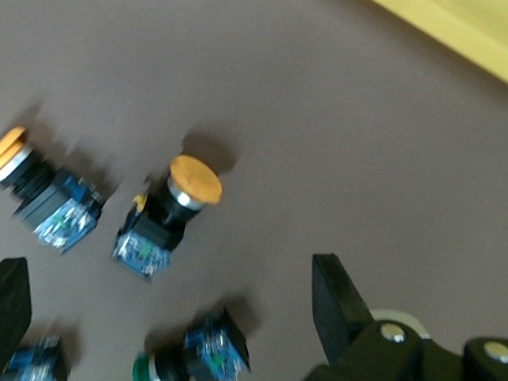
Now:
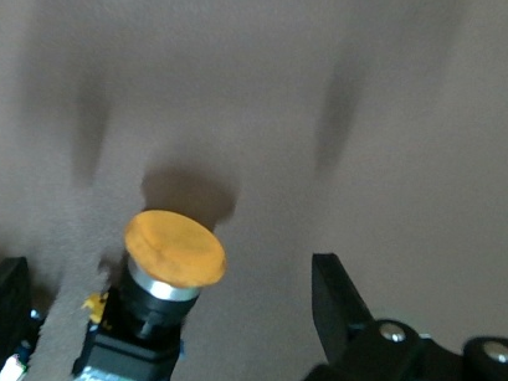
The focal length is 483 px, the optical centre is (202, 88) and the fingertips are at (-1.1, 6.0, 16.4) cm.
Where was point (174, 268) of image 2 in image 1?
[195, 189]
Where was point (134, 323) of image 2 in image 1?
[163, 214]
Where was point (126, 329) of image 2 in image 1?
[157, 217]
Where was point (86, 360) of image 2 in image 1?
[131, 227]
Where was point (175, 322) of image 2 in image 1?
[185, 220]
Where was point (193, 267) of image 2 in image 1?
[205, 191]
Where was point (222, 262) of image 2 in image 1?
[220, 194]
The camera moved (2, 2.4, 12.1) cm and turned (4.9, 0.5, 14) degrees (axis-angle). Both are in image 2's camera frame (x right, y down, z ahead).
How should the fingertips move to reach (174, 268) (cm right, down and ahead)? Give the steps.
Same point in image 1: (195, 189)
Lens distortion: small
Corrected for the turn = (195, 189) rotated by (-4.9, -0.5, -14) degrees = (221, 232)
Shift in x = 221 - 174 = 47 px
Pixels from centre = 221 - 202 = 19 px
Depth = (focal length * move right - pixels from centre * move ahead) / shift = (483 * 2 - 19 * 12.1) / 47 = (966 - 229.9) / 47 = 736.1 / 47 = 15.7 cm
Right of the camera = (x - centre x) * depth / focal length = (174 - 202) * 15.7 / 483 = -0.9 cm
Down from the camera = (y - centre y) * depth / focal length = (268 - 88) * 15.7 / 483 = 5.9 cm
From the fingertips = (right, down, depth) - fingertips = (-0.9, 5.9, 15.7) - (-1.1, 6.0, 16.4) = (0.2, -0.1, -0.7) cm
Is that point where the fingertips would close? yes
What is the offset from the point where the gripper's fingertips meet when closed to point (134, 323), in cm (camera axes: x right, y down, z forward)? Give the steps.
Same point in image 1: (163, 214)
Lens distortion: small
Corrected for the turn = (163, 214) rotated by (-4.9, -0.5, -14) degrees = (195, 265)
Shift in x = 195 - 134 = 61 px
Pixels from centre = 195 - 202 = -7 px
Depth = (focal length * move right - pixels from centre * move ahead) / shift = (483 * 2 - (-7) * 12.1) / 61 = (966 - (-84.7)) / 61 = 1050.7 / 61 = 17.2 cm
Right of the camera = (x - centre x) * depth / focal length = (134 - 202) * 17.2 / 483 = -2.4 cm
Down from the camera = (y - centre y) * depth / focal length = (323 - 88) * 17.2 / 483 = 8.4 cm
From the fingertips = (right, down, depth) - fingertips = (-2.4, 8.4, 17.2) - (-1.1, 6.0, 16.4) = (-1.3, 2.4, 0.8) cm
Is that point where the fingertips would close? no
